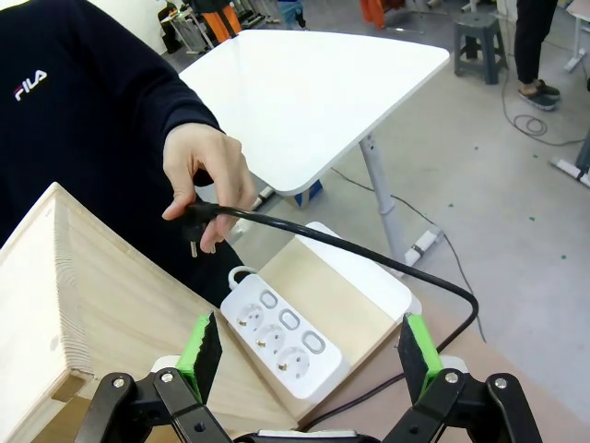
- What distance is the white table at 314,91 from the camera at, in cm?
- The distance between the lens and the white table at 314,91 is 88.2 centimetres.
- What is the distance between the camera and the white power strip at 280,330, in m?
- From the viewpoint of this photo, the white power strip at 280,330 is 0.379 metres away.
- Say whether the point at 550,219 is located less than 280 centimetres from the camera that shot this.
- Yes
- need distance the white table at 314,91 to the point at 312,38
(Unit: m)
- The Euclidean distance from the white table at 314,91 to the point at 312,38 measures 0.434 metres.
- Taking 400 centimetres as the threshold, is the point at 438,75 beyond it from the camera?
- No
